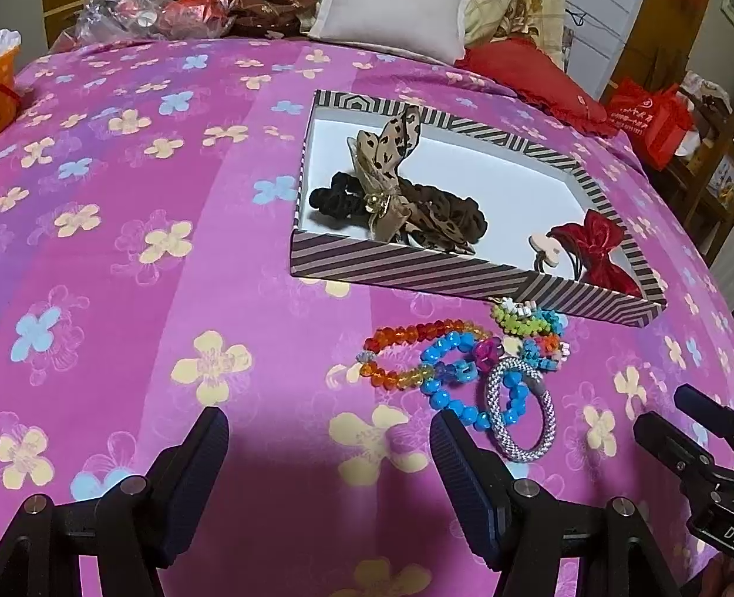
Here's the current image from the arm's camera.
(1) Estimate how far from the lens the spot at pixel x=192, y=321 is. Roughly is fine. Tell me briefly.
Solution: Close to 18 cm.
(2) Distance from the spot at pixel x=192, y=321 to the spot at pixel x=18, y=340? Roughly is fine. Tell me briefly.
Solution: Approximately 12 cm.
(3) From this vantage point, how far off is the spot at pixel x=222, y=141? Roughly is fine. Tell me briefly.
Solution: About 30 cm from the camera.
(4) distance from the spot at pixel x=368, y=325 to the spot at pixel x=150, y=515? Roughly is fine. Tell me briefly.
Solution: The distance is about 16 cm.
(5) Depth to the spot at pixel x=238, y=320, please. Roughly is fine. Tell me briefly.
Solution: 19 cm or so.
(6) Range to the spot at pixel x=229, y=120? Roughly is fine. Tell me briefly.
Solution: Depth: 32 cm.
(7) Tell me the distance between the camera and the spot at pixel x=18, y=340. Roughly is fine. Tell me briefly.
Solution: Close to 14 cm.
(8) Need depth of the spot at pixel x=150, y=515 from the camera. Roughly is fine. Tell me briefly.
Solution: About 6 cm.
